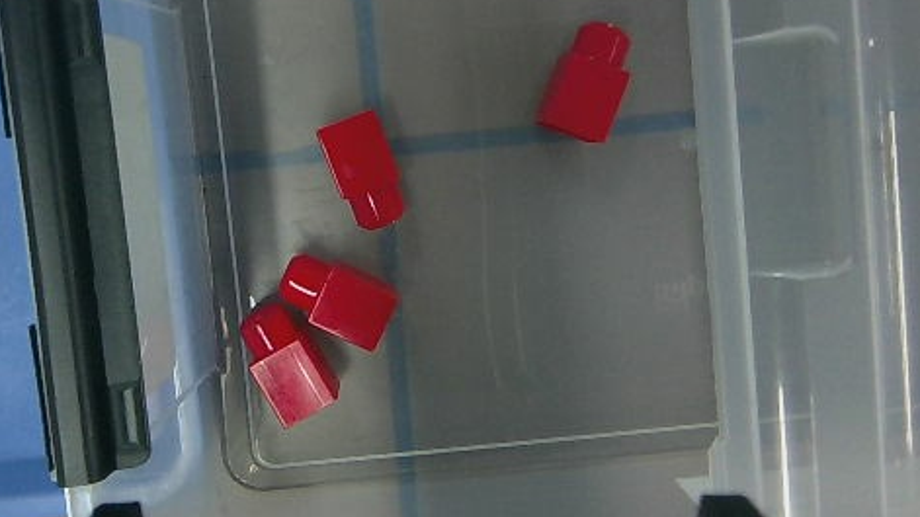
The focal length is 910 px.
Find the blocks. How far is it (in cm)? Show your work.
Pixel: (360, 166)
Endpoints: (344, 117), (387, 226)
Apparent span = √((387 - 344)² + (226 - 117)²) = 117 px
True span ≈ 5.8 cm
Depth = focal length × true span / apparent span = 910 × 5.8 / 117 = 45.1 cm
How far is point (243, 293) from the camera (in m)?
0.483
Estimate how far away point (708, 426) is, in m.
0.485
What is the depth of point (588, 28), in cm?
44.9
